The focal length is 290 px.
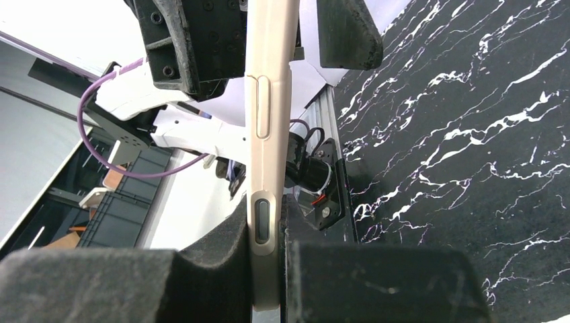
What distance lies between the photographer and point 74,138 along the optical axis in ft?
8.93

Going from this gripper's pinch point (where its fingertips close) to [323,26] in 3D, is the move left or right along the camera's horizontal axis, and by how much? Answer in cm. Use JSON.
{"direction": "right", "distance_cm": 3.1}

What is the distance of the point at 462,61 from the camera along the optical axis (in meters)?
0.40

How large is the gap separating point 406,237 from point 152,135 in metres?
0.42

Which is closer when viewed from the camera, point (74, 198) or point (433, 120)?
point (433, 120)

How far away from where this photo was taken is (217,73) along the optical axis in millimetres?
192

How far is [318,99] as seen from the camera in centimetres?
77.2

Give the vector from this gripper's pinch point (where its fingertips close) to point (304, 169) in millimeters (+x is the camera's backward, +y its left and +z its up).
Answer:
(-381, -43, 9)

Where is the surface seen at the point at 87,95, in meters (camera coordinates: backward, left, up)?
(-0.424, 0.291, 0.101)

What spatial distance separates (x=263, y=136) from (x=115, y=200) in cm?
245.7

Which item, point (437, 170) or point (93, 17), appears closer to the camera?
point (437, 170)

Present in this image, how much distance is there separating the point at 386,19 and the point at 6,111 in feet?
10.93

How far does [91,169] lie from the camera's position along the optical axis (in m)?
2.67

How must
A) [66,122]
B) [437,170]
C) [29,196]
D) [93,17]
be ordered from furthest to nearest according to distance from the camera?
[66,122], [29,196], [93,17], [437,170]

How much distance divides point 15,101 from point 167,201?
5.810ft

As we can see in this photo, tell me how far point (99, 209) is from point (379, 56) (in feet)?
7.96

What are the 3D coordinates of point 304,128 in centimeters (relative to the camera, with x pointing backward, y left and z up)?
(-76.7, -4.9, 9.5)

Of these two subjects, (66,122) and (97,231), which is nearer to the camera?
(97,231)

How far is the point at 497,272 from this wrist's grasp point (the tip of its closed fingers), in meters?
0.24

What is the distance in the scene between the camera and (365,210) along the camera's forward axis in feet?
1.46

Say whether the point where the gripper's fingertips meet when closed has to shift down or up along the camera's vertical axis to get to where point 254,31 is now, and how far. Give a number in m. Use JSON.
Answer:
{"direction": "up", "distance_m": 0.052}

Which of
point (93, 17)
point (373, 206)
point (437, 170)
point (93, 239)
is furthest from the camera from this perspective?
point (93, 239)

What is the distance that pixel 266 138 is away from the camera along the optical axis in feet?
0.29

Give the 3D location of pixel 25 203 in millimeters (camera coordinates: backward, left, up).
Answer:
(-2279, 2054, -308)

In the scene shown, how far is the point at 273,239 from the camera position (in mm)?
85

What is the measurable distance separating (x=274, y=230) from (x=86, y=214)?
2.94 metres

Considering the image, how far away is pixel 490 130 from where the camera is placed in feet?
1.06
